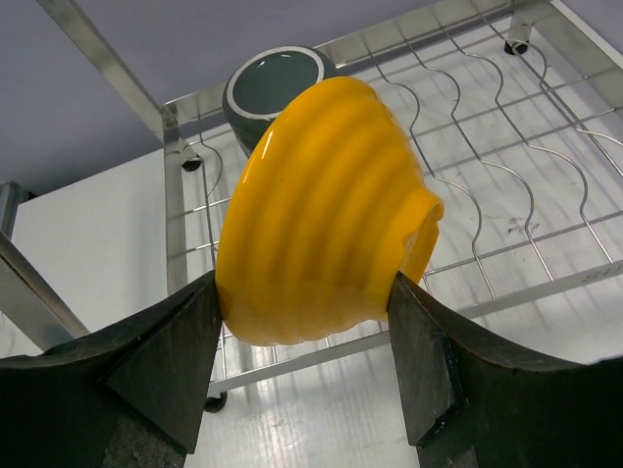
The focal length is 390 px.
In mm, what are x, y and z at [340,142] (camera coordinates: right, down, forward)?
(10, -31, 129)

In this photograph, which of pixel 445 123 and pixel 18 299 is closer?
pixel 18 299

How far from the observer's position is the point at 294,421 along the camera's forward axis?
29.0cm

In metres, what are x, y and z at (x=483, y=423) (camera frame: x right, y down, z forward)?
(0.028, 0.031, 0.062)

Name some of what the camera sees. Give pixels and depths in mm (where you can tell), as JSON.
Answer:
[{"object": "dark green-grey mug", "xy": [272, 81], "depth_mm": 274}, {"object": "orange-yellow bowl", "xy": [321, 204], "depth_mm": 125}, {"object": "wavy wires", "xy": [532, 202]}]

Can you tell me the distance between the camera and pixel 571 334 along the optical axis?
271 millimetres

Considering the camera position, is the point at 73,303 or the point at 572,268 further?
the point at 73,303

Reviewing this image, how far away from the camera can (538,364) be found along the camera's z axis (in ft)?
0.20

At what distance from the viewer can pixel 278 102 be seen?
0.26 meters

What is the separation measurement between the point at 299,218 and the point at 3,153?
52.5 centimetres

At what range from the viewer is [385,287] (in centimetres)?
14.0

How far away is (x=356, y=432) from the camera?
27.6 cm

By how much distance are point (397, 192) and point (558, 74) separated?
0.35m

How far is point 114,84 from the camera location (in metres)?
0.34

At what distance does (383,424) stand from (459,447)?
224 millimetres

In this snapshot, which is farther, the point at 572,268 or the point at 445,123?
the point at 445,123

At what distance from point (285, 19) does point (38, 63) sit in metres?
0.26

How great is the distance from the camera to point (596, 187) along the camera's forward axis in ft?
1.04
